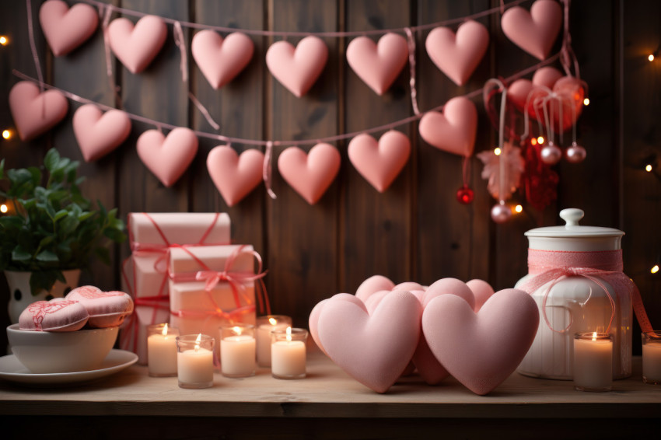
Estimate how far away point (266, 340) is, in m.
1.292
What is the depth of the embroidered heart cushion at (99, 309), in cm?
111.9
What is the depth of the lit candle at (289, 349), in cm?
117.1
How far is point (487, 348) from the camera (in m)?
1.017
